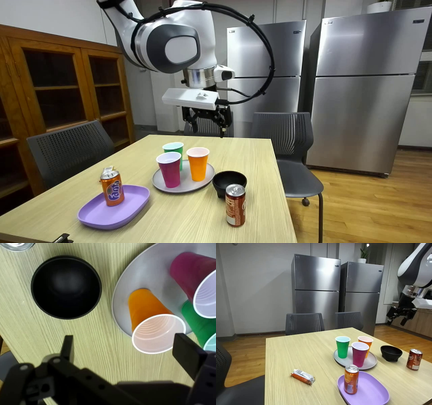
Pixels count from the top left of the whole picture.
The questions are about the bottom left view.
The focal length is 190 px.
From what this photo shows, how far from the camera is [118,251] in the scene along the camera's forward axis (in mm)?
351

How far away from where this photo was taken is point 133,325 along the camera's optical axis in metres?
0.34

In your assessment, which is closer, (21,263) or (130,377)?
(21,263)

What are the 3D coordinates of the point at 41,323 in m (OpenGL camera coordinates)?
(-0.157, 0.001, -0.423)

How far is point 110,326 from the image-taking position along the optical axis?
1.525 ft

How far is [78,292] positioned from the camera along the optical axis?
37.2cm

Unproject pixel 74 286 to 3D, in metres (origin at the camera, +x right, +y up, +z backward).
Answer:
(-0.067, 0.075, -0.361)

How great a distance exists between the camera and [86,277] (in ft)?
1.13

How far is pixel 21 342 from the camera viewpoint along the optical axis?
1.475ft

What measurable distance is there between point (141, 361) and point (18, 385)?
51.3 cm

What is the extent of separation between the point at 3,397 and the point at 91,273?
0.881 feet

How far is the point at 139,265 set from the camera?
0.37 meters

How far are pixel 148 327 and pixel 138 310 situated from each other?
6.6cm

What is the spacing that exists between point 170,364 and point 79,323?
0.33 m

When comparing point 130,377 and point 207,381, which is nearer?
point 207,381

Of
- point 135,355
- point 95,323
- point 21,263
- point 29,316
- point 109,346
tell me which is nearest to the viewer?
point 21,263

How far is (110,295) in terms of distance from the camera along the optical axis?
40.8 cm

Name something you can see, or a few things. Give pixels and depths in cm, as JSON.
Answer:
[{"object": "grey plate", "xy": [125, 300], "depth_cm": 41.6}, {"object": "green cup", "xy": [198, 320], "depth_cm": 39.8}, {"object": "black bowl", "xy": [66, 287], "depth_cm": 36.0}, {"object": "orange cup", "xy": [148, 308], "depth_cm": 33.3}, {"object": "purple cup", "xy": [191, 274], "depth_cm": 31.3}]
